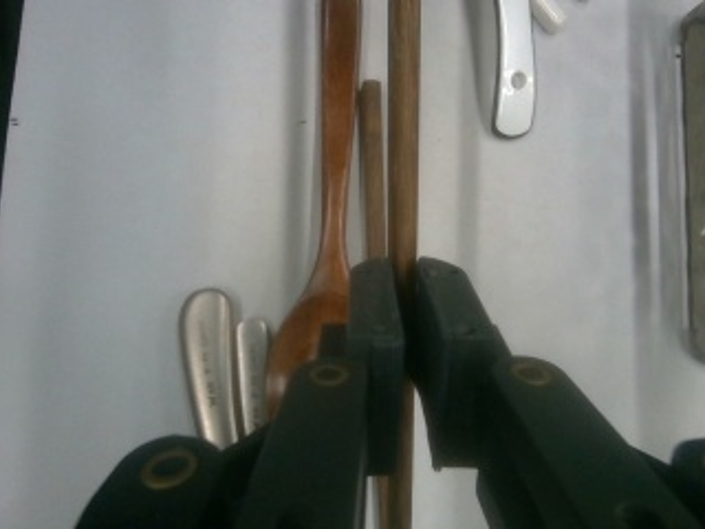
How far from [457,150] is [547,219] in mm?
45

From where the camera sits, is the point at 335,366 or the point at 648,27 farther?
the point at 648,27

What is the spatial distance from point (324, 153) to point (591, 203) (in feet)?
0.359

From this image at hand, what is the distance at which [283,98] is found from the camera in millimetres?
181

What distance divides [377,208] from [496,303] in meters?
0.059

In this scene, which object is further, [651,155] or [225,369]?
[651,155]

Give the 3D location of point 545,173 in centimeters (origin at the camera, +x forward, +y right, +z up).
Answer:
(19.1, 7.7, 3.7)

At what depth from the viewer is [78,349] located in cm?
16.4

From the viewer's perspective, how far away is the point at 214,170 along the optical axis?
0.575 ft

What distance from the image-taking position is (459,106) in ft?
0.620

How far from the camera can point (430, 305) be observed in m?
0.082

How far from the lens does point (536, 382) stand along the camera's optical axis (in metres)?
0.064

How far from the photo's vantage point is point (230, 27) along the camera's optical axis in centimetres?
18.1

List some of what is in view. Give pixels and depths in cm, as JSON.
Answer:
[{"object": "chopstick", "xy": [402, 133], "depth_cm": 9.8}, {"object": "spoon", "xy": [335, 166], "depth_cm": 17.3}]

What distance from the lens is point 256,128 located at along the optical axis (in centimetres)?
17.9

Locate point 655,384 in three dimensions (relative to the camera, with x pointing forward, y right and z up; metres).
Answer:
(0.188, 0.121, -0.048)

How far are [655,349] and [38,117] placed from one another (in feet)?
0.816

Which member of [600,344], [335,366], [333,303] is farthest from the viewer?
[600,344]
